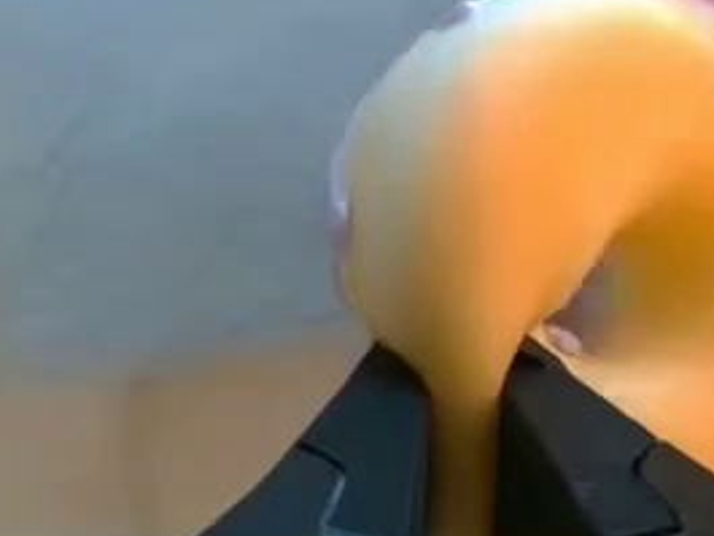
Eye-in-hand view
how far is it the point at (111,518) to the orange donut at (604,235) 0.096 m
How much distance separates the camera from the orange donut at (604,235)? 0.103 m
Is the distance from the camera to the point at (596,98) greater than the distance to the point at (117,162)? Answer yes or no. no
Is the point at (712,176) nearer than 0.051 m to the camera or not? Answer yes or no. no
